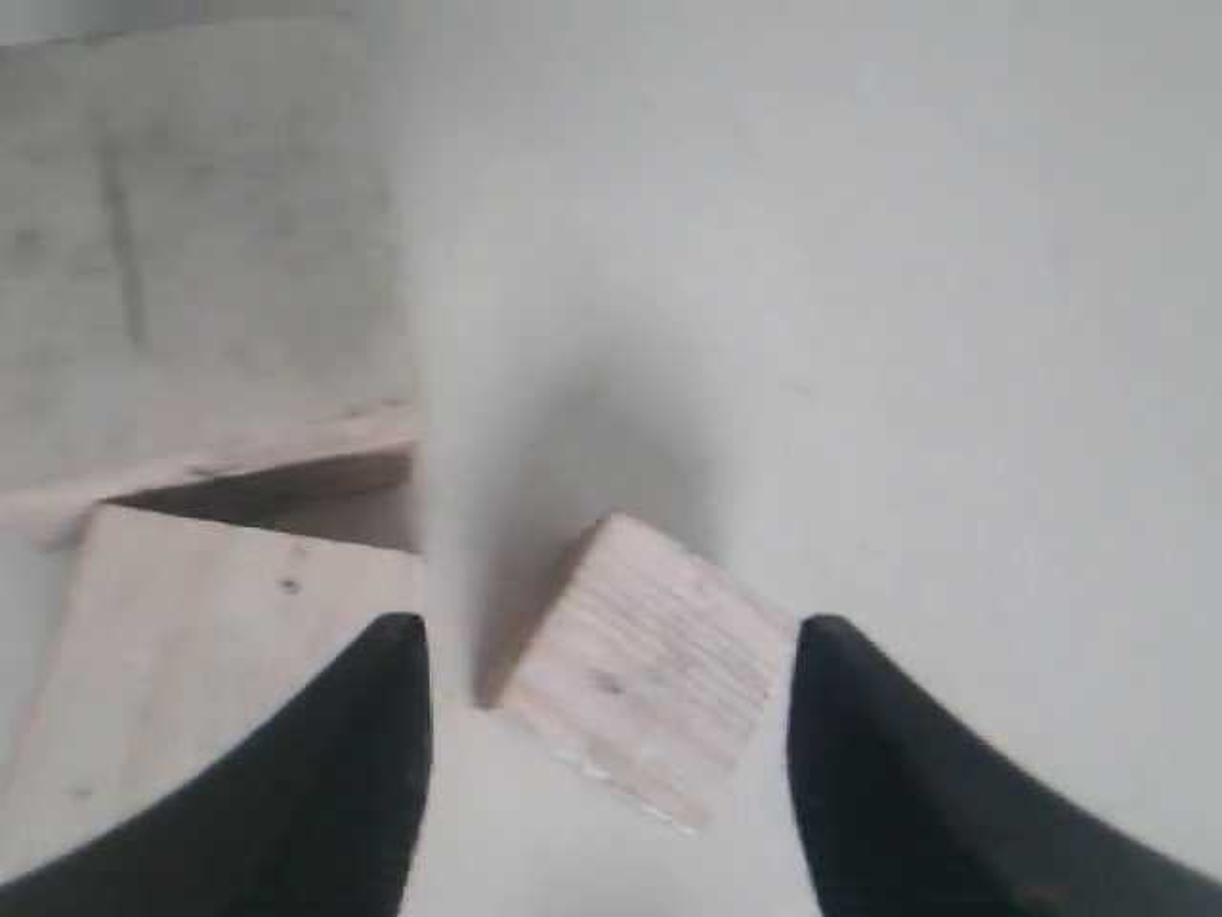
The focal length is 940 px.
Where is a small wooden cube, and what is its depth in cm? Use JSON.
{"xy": [650, 684], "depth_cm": 19.2}
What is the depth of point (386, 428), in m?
0.178
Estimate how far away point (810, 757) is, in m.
0.109
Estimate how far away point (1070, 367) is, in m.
0.292
